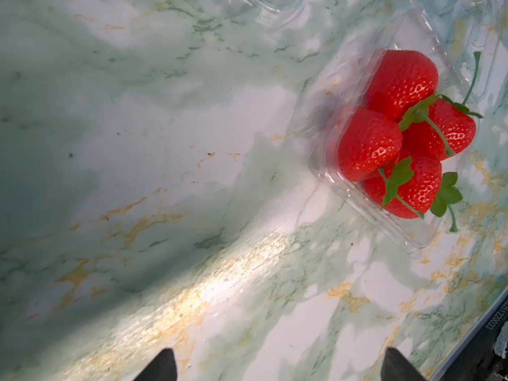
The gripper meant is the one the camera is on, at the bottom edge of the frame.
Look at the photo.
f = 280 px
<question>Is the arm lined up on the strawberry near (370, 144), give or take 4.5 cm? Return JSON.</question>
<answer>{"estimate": false}</answer>
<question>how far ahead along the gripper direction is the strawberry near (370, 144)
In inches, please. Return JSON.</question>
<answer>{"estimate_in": 3}</answer>
